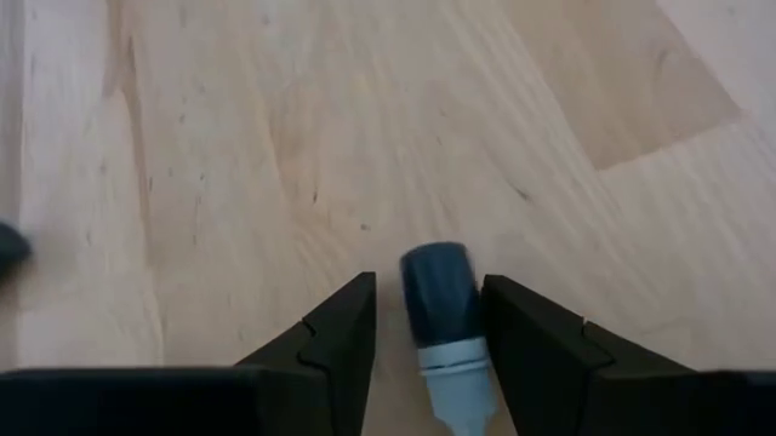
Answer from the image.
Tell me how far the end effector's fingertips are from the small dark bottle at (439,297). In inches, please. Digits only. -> 0.8
